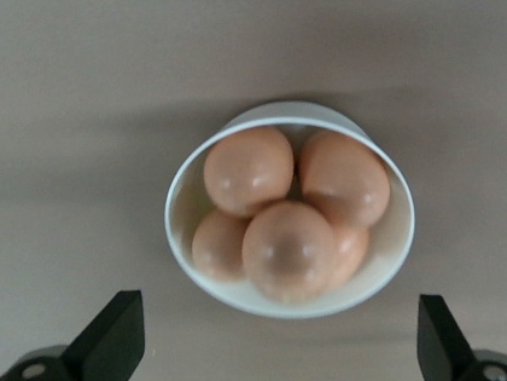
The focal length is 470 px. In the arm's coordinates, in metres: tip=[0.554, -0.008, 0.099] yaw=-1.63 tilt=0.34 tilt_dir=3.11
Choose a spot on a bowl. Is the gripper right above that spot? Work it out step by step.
Bowl: pixel (297, 119)
Where the gripper would land: (288, 227)
Gap right in the image ≈ 0.005 m
Gap up in the image ≈ 0.038 m
Image right, in the arm's axes = (cos(yaw), sin(yaw)) = (cos(-1.63), sin(-1.63)) = (-0.059, -0.998)
Image up, in the arm's axes = (-sin(yaw), cos(yaw)) = (0.998, -0.059)
Move = gap right · image right + gap up · image up = 0.005 · (-0.059, -0.998) + 0.038 · (0.998, -0.059) = (0.038, -0.007) m
New position = tip + move = (0.554, -0.008) + (0.038, -0.007) = (0.592, -0.015) m
Length of the move = √(0.038² + (-0.007)²) = 0.039 m
Lined up (within 0.02 m)? 0.039 ≥ 0.02, so no
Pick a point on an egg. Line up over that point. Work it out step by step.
Egg: pixel (249, 165)
Where the gripper would land: (288, 227)
Gap right in the image ≈ -0.017 m
Gap up in the image ≈ 0.022 m
Image right, in the arm's axes = (cos(yaw), sin(yaw)) = (cos(-1.63), sin(-1.63)) = (-0.059, -0.998)
Image up, in the arm's axes = (-sin(yaw), cos(yaw)) = (0.998, -0.059)
Move = gap right · image right + gap up · image up = -0.017 · (-0.059, -0.998) + 0.022 · (0.998, -0.059) = (0.023, 0.016) m
New position = tip + move = (0.554, -0.008) + (0.023, 0.016) = (0.577, 0.008) m
Length of the move = √(0.023² + 0.016²) = 0.028 m
Lined up to begin with (within 0.02 m)? 0.028 ≥ 0.02, so no
